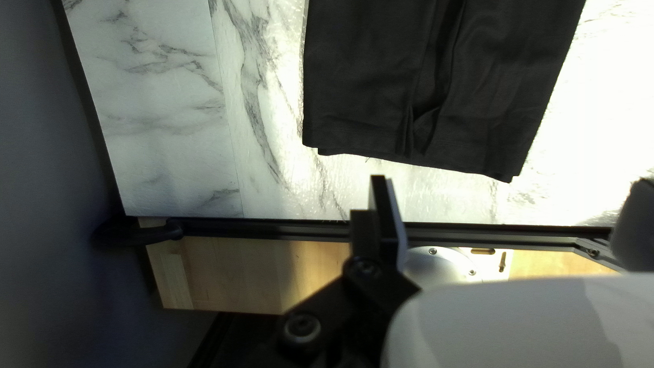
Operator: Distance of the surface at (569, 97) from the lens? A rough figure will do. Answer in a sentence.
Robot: The depth of the surface at (569, 97) is 392 millimeters.
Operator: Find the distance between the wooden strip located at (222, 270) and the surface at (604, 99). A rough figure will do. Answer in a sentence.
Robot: Going straight from the wooden strip located at (222, 270) to the surface at (604, 99) covers 484 millimeters.
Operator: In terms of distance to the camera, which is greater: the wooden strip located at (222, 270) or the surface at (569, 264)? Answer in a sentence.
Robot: Of the wooden strip located at (222, 270) and the surface at (569, 264), the more remote from the camera is the wooden strip located at (222, 270).
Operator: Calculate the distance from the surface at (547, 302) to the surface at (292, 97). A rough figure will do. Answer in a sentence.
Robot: The vector from the surface at (547, 302) to the surface at (292, 97) has a length of 383 millimeters.
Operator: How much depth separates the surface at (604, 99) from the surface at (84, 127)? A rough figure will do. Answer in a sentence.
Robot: The front-to-back separation from the surface at (604, 99) back to the surface at (84, 127) is 102 millimeters.
